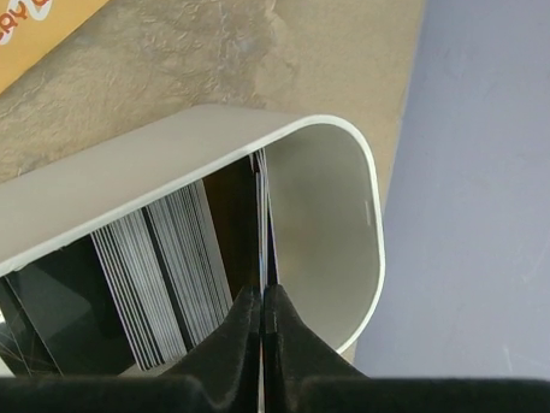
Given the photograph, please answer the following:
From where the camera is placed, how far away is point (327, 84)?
26.6cm

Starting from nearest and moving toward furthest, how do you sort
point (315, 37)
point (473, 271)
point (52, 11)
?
point (52, 11)
point (315, 37)
point (473, 271)

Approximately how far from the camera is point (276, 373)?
0.258ft

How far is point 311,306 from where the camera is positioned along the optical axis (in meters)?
0.211

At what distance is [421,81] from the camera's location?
34.8 centimetres

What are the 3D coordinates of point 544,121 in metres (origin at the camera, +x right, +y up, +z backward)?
(0.166, 0.052, -0.296)

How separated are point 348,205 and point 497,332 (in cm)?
19.9

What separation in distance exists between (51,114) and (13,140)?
0.66 inches

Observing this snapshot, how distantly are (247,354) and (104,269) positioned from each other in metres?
0.102

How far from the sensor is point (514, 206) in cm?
31.2

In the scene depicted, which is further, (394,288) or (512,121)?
(394,288)

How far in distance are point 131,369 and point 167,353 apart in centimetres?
1.9

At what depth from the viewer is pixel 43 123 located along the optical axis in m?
0.181

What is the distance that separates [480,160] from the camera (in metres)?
0.326

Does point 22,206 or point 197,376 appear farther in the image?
point 22,206

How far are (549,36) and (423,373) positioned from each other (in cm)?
24.8

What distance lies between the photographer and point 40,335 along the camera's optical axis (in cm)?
18.2

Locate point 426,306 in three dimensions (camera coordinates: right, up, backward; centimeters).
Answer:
(11.6, -7.7, -35.9)

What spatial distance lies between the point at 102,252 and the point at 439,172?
25.7 centimetres

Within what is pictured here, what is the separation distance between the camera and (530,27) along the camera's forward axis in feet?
0.949

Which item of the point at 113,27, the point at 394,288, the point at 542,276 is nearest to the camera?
the point at 113,27

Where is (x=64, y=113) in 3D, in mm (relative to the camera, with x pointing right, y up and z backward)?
(-82, 36, -185)

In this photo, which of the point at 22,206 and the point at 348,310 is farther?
the point at 348,310
